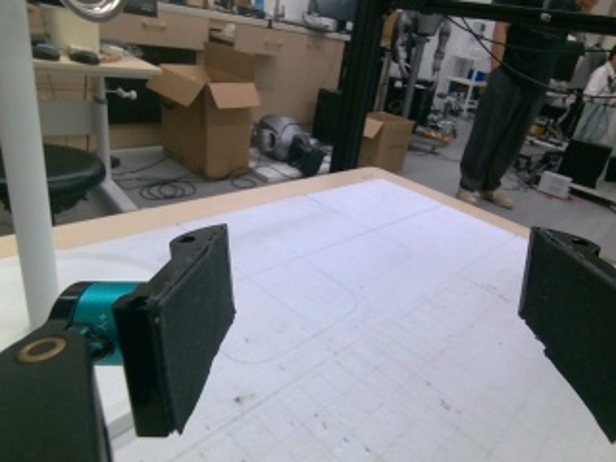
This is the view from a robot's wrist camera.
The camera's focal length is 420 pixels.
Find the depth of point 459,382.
319mm
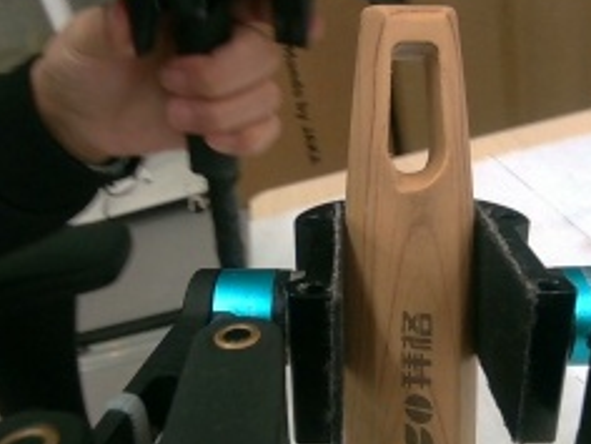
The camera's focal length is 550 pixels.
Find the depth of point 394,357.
84mm
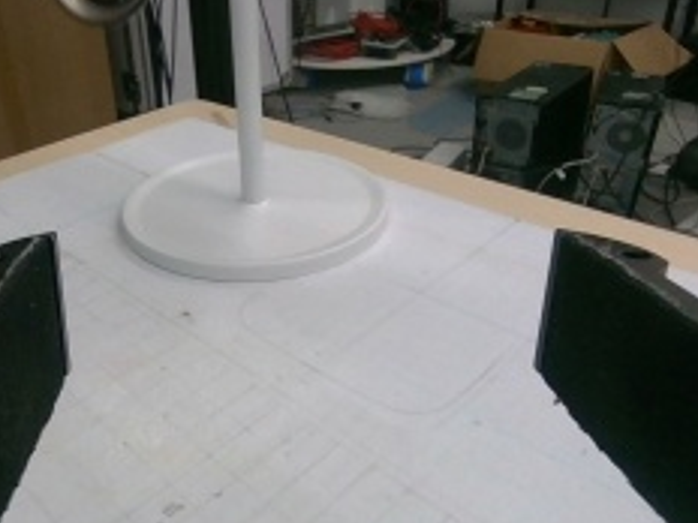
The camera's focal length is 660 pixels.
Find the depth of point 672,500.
82mm
